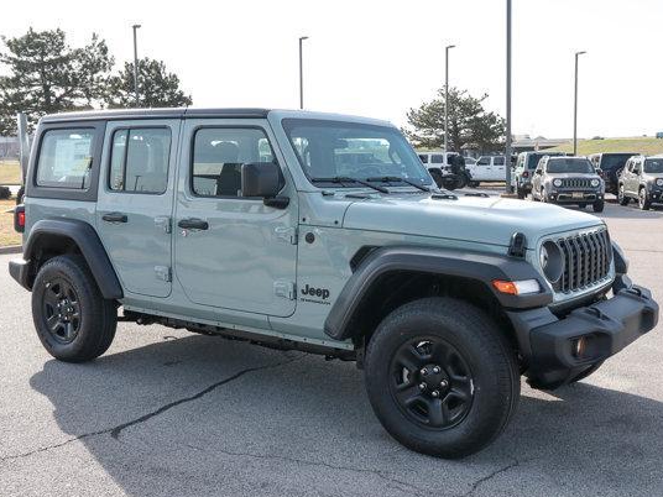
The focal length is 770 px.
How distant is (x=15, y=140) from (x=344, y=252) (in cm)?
3843

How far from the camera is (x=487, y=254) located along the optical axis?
397 centimetres

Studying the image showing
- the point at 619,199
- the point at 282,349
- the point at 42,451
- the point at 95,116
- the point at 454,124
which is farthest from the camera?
the point at 454,124

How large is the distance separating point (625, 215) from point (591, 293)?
1818 centimetres

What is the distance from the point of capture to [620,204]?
26240mm

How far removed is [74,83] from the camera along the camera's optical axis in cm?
4152

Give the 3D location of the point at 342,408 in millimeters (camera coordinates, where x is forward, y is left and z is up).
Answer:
(4999, -68, -1038)

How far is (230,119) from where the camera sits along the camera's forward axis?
5.04 m

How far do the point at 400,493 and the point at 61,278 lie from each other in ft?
11.4

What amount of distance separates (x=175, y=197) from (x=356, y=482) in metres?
2.41

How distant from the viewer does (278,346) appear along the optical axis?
4986mm

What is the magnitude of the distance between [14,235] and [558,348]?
13.1 metres

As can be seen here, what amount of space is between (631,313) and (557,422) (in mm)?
840

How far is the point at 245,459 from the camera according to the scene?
4.13 metres

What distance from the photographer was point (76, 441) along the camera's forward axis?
4.39 metres

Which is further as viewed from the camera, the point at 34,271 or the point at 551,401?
the point at 34,271

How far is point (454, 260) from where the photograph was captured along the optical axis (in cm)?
394

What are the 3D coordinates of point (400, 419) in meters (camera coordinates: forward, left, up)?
(4.23, -0.38, -0.94)

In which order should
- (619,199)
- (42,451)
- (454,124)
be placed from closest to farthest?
1. (42,451)
2. (619,199)
3. (454,124)

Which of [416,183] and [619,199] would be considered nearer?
[416,183]

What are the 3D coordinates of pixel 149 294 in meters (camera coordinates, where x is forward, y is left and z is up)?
(5.48, 1.29, -0.33)

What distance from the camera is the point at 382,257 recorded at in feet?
13.6

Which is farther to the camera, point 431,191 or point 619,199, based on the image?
point 619,199
